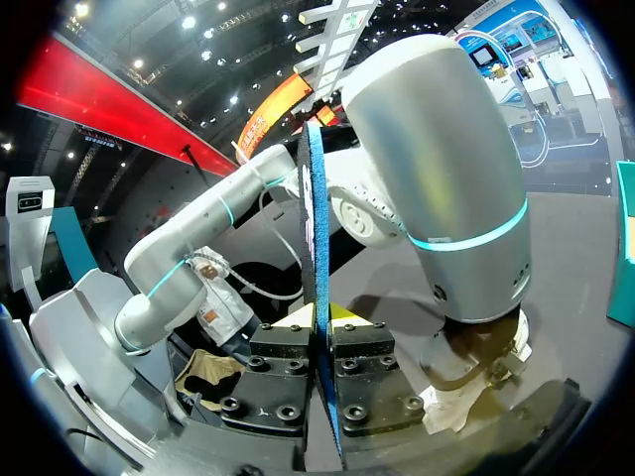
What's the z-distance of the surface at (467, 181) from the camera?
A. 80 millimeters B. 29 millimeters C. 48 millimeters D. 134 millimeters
A
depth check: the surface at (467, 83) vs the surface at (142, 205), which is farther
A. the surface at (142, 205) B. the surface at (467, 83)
A
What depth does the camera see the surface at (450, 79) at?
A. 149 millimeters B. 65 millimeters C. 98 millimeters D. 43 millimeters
B
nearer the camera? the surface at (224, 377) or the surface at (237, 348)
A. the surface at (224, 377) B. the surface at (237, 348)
B
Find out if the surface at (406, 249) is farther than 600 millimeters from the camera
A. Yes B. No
A
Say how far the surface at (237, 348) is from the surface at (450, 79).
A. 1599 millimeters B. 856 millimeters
A
